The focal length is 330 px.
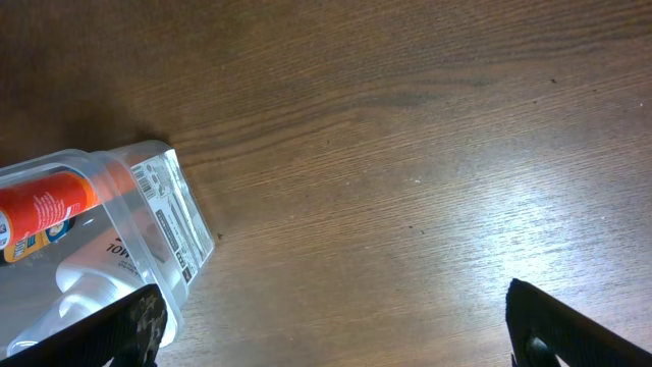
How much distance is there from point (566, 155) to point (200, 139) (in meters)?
0.29

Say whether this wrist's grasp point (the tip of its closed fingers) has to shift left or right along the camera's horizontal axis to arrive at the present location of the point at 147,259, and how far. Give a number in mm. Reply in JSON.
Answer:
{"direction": "left", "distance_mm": 104}

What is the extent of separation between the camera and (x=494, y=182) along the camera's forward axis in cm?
26.5

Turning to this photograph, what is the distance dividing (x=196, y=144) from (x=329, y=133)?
0.360 ft

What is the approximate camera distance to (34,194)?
0.17 metres

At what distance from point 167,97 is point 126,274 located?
0.449ft

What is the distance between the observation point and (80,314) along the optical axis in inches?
7.08

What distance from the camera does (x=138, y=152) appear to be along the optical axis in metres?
0.23

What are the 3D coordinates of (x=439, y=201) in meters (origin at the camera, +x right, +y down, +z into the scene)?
(0.096, 0.016, 0.273)

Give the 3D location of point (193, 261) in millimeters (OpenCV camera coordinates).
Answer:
(-98, 60, 249)

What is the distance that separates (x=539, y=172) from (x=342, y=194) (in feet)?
0.51

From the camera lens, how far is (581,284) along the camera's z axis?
0.949 ft

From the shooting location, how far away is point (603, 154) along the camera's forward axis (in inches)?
9.94

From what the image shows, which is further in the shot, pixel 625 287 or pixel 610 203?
pixel 625 287

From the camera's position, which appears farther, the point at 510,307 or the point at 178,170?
the point at 178,170

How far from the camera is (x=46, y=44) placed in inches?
9.94

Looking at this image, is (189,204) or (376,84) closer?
(376,84)

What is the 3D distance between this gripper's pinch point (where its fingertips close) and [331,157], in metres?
0.18

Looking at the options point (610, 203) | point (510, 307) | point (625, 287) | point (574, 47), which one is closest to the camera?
point (510, 307)

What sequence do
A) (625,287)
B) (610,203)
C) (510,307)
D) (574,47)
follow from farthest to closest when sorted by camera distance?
(625,287), (610,203), (574,47), (510,307)

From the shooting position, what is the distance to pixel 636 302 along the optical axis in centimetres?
29.2

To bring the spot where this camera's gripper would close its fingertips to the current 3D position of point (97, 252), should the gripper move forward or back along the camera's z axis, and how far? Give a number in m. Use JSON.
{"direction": "forward", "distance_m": 0.112}

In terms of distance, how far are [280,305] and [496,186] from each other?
22.0 cm

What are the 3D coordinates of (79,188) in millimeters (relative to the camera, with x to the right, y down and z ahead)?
(-147, 3, 198)

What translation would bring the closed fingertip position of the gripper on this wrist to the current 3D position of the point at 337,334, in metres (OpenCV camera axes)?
(0.015, 0.114, 0.228)

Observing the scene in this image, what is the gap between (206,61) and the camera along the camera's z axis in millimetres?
249

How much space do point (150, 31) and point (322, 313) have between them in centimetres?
28.0
